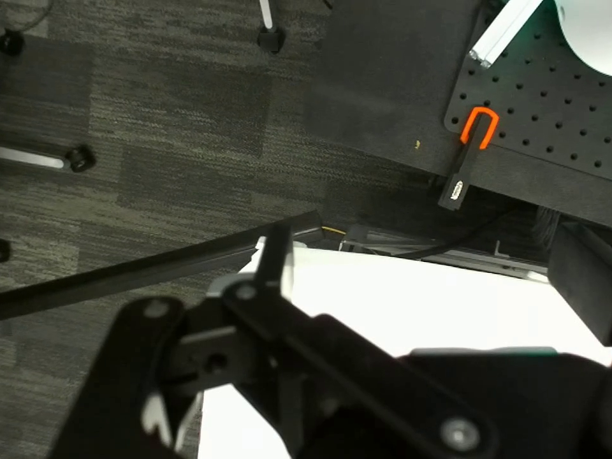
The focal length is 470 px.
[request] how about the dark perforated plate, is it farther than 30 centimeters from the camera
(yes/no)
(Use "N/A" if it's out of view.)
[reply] Yes
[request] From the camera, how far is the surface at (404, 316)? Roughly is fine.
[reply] 48 centimeters
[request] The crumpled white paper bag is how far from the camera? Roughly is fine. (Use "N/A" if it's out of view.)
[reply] N/A
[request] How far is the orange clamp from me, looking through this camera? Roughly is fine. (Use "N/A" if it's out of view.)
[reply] 52 centimeters
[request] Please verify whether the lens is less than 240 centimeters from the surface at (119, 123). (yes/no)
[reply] Yes
